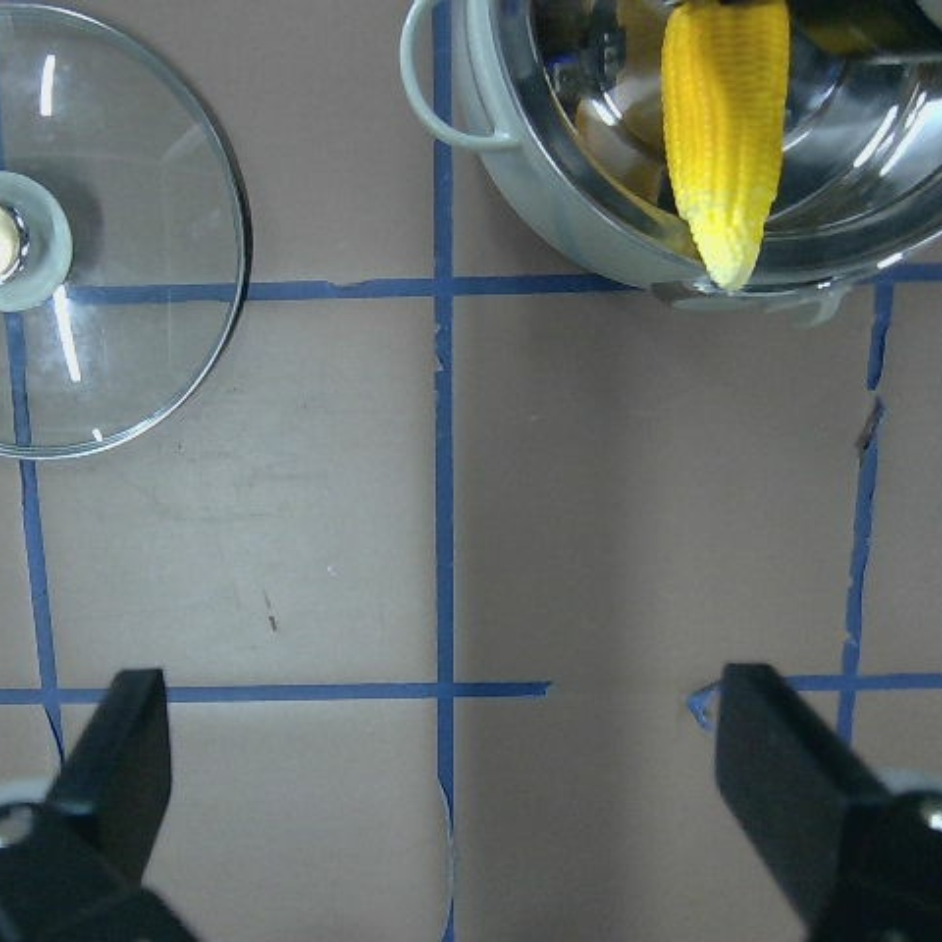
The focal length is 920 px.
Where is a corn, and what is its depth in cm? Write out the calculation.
Location: (727, 50)
Edge pixels: (666, 145), (780, 145)
Size in the image = 780 - 666 = 114 px
Actual size ≈ 3.9 cm
Depth = focal length × actual size / size in the image = 920 × 3.9 / 114 = 31.5 cm
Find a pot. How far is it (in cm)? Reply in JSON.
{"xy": [615, 224], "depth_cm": 36.4}
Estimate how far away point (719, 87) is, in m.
0.327
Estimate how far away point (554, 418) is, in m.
0.519
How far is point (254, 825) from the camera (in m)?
0.575
